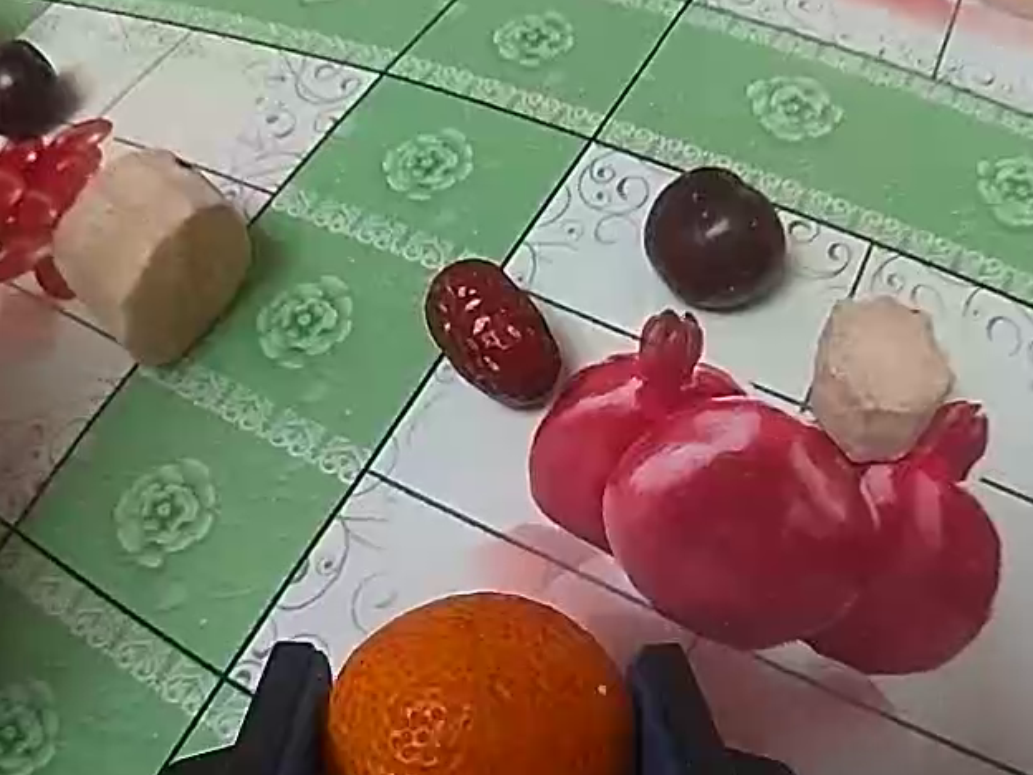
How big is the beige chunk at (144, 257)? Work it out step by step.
Real size ≈ 3.4 cm
Opposite edges: (91, 311), (215, 187)
Apparent size = √((215 - 91)² + (311 - 187)²) = 175 px
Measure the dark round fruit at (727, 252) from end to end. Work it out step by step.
Real size ≈ 2.8 cm
Opposite edges: (663, 188), (765, 290)
Apparent size = √((765 - 663)² + (290 - 188)²) = 144 px
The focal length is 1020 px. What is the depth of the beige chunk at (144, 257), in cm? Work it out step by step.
Distance = focal length · real size / apparent size = 1020 · 3.4 / 175 = 19.8 cm
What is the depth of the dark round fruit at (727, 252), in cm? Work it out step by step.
Distance = focal length · real size / apparent size = 1020 · 2.8 / 144 = 19.8 cm
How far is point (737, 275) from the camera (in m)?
0.186
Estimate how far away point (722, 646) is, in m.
0.161
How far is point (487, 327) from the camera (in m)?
0.181
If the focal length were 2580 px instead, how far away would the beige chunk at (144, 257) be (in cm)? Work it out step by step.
Distance = focal length · real size / apparent size = 2580 · 3.4 / 175 = 50.1 cm
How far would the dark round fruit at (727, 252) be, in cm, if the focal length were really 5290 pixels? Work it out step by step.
Distance = focal length · real size / apparent size = 5290 · 2.8 / 144 = 102.9 cm
